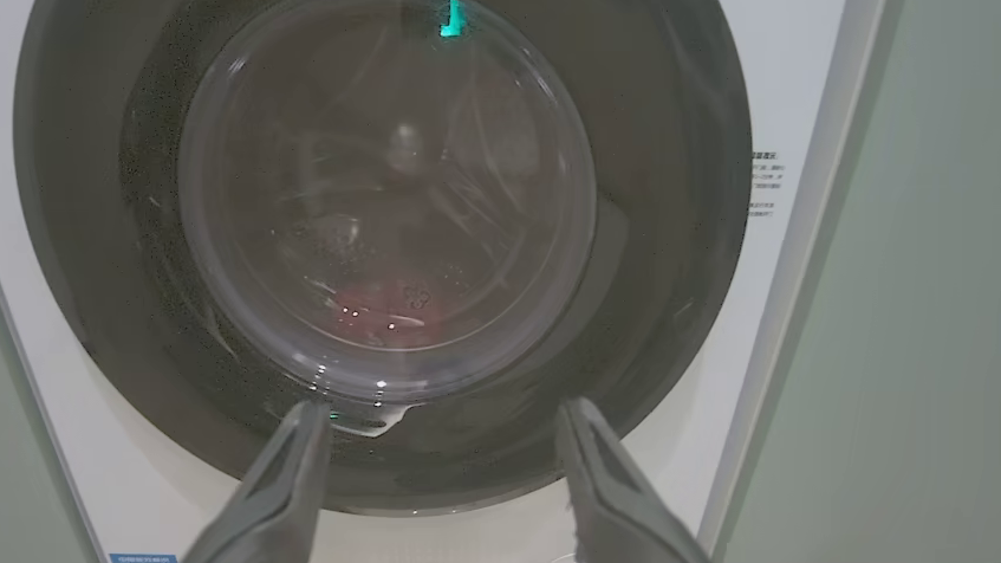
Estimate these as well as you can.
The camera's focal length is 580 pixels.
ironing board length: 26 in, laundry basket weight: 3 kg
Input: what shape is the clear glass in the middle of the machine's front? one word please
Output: round
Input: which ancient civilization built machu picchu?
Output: the inca
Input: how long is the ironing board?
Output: the ironing board is 26 in long.
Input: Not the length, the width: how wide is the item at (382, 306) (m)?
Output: 0.058 m
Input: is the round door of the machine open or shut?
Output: shut
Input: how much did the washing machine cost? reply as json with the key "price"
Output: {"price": "can't tell from the photo"}
